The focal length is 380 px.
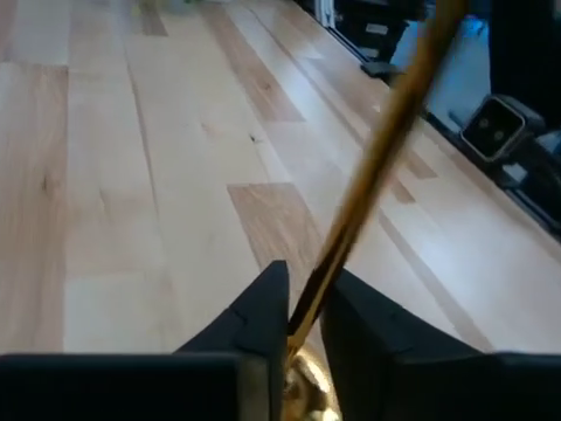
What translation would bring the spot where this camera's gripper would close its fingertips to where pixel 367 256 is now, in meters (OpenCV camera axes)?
(0.044, 0.006, 0.112)

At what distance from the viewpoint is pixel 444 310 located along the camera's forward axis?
0.20 metres

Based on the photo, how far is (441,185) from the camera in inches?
12.04

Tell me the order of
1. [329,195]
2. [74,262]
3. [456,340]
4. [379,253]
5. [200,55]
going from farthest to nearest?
[200,55], [329,195], [379,253], [74,262], [456,340]

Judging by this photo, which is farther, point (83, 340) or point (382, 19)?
point (382, 19)

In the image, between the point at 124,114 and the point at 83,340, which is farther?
the point at 124,114

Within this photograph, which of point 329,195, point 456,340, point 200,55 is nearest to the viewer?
point 456,340

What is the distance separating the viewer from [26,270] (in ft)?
0.53

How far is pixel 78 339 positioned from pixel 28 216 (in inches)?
2.98

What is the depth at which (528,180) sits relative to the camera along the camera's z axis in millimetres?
331

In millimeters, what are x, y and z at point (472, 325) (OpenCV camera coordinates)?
(102, 61, 202)

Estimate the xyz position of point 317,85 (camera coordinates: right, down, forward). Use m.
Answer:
(0.038, -0.130, 0.398)

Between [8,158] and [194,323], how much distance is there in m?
0.15

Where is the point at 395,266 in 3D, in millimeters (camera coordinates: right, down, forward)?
(67, 32, 222)

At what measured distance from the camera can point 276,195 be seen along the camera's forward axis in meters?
0.24

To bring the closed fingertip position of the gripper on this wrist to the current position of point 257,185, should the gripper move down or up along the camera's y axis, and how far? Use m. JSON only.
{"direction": "up", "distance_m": 0.037}

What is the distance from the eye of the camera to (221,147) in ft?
0.88

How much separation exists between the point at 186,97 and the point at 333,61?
0.23 m

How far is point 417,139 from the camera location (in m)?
0.36

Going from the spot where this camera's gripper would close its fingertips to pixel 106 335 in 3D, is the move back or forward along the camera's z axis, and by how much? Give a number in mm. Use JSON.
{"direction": "forward", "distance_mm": 40}

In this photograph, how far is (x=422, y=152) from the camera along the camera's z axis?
1.118 ft

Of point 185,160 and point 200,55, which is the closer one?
point 185,160

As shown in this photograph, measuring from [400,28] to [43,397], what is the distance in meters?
0.84

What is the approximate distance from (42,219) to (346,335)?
0.560 feet

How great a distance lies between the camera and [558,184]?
31.7 cm

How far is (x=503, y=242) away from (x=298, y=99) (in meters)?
0.21

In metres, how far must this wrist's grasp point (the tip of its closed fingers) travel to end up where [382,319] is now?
0.04
